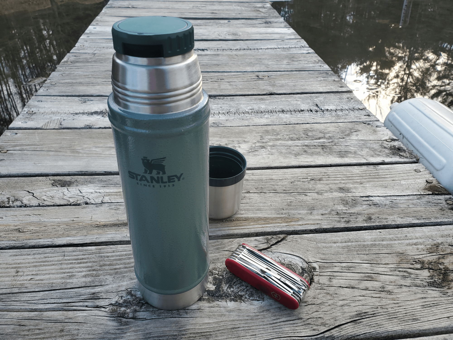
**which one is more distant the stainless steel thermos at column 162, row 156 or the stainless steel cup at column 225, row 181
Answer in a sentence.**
That's the stainless steel cup.

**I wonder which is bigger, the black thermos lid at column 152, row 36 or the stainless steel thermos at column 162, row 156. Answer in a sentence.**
The stainless steel thermos is larger.

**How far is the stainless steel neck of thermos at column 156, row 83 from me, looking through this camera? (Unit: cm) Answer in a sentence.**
I'd say 40.0 cm.

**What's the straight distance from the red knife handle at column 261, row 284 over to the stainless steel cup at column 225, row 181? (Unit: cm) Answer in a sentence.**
I get 12.6 cm.

